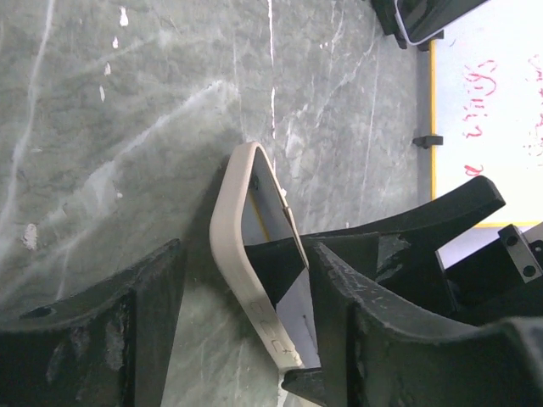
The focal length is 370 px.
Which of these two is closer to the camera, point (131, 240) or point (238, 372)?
point (131, 240)

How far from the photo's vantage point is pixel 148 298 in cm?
9.9

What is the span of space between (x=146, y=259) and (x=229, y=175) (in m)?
0.047

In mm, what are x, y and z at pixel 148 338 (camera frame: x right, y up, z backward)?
(-34, -37, -100)

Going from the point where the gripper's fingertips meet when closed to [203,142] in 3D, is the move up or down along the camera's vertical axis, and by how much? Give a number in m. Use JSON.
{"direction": "up", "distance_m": 0.046}

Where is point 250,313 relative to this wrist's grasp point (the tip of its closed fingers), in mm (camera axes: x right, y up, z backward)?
(2, -24, 9)

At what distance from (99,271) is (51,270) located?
0.65 inches

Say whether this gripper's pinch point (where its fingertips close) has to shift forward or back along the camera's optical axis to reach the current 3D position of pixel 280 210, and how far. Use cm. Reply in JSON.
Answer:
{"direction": "forward", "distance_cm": 4.8}

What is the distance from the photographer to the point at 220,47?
17.5 cm

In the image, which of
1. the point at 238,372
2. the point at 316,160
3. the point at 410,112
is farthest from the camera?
the point at 410,112

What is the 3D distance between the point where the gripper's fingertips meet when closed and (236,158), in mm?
38

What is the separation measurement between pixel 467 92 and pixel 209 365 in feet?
1.775

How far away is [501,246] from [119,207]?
201mm

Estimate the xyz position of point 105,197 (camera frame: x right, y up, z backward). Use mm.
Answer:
(-58, 2, -125)

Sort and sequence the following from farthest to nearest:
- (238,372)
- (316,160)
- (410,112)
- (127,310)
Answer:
(410,112)
(316,160)
(238,372)
(127,310)

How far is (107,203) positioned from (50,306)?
0.051 meters

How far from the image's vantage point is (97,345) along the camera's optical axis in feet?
0.228

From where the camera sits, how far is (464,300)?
0.686 ft

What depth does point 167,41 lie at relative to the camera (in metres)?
0.147

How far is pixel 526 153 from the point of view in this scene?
55.0cm

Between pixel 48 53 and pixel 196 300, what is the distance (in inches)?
4.34

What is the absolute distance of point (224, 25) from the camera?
17.7 cm

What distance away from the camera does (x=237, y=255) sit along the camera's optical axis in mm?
124

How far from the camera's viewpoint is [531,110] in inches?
21.57

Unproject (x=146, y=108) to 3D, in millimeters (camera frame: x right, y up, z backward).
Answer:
(-48, 37, -139)

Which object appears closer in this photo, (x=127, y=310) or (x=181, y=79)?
(x=127, y=310)

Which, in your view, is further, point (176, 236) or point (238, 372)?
point (238, 372)
